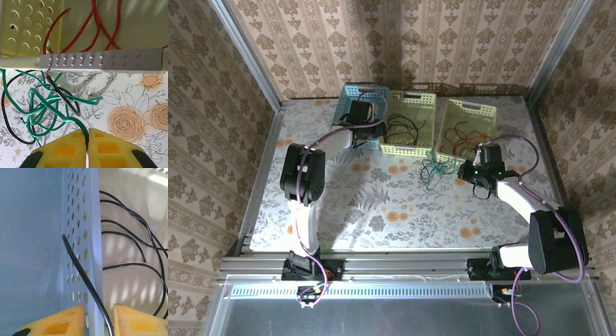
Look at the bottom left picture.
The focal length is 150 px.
how far is the blue basket located at (87, 243) in front of gripper along the direction its pointing
Measure in cm.
2.0 centimetres
What horizontal-and-vertical displacement aligns the gripper with the blue basket located at (87, 243) in cm?
0.7 centimetres left / 3.9 centimetres up
